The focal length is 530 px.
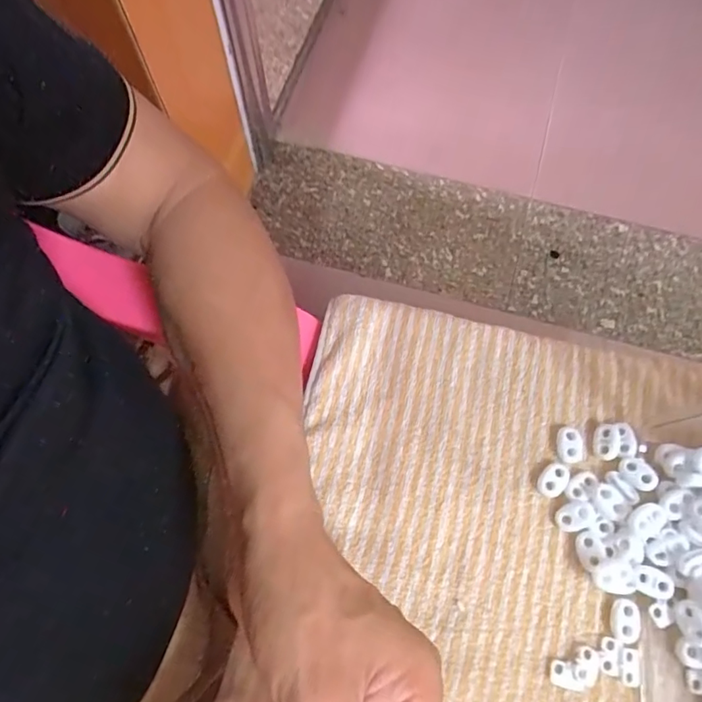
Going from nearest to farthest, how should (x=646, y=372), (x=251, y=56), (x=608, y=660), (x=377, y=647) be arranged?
(x=377, y=647)
(x=608, y=660)
(x=646, y=372)
(x=251, y=56)

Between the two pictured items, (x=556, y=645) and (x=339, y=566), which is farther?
(x=556, y=645)

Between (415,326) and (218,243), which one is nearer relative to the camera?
(218,243)

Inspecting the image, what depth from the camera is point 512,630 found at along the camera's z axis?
0.981 feet

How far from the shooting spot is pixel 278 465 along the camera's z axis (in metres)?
0.248

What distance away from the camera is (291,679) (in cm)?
19.7

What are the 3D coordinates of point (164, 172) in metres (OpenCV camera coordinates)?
(-0.112, -0.107, 0.317)

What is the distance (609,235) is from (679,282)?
0.151 meters

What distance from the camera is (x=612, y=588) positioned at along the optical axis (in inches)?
11.73

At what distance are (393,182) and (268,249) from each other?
2.440ft

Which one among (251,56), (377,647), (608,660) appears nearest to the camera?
(377,647)

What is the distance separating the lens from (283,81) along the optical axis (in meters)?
1.044

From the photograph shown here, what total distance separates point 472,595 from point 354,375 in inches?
5.89

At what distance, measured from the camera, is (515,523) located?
12.57 inches

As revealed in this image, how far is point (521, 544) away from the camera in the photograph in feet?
1.035

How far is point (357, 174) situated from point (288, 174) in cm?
13.3

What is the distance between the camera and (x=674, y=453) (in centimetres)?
31.7

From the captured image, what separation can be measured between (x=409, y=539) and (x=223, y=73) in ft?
2.295

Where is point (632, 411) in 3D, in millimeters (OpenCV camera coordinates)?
(183, 40, 342)

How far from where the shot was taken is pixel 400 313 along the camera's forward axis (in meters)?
0.366

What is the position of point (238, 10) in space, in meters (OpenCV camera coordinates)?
(-0.148, -0.446, 0.689)

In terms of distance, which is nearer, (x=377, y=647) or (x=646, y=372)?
(x=377, y=647)

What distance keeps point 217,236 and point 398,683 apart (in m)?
0.249
